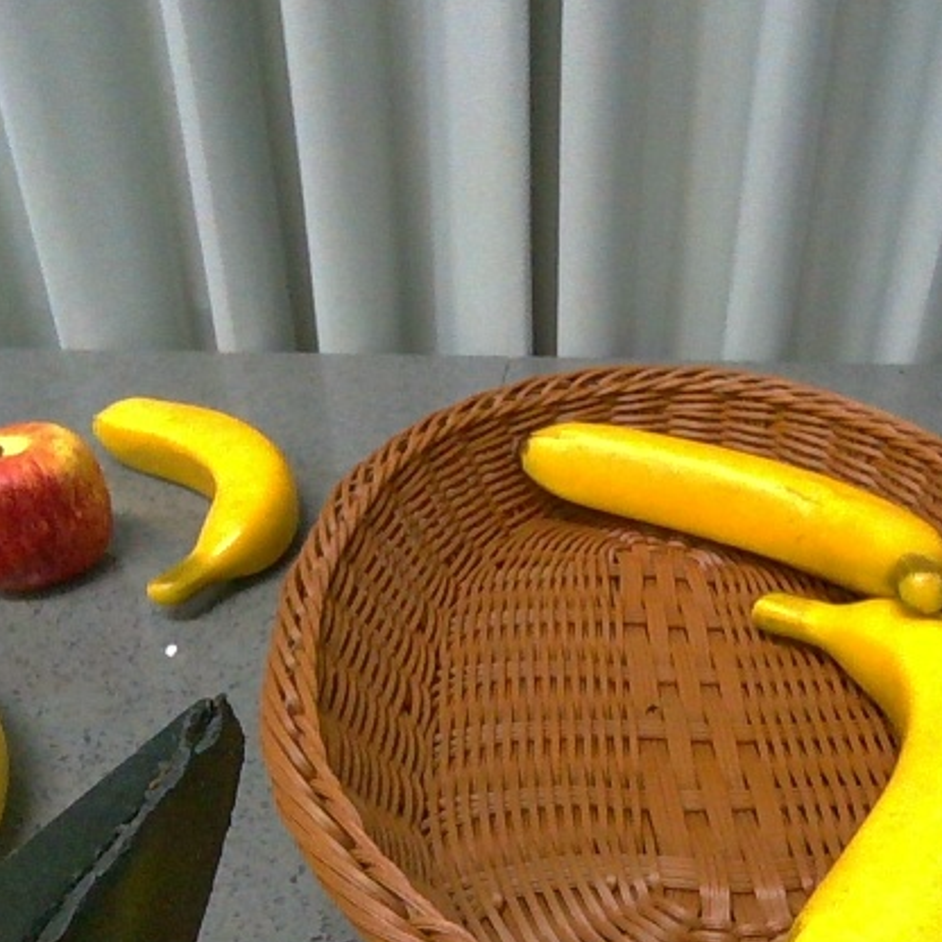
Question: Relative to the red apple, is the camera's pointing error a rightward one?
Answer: Yes

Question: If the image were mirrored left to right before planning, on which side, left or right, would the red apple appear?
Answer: Right

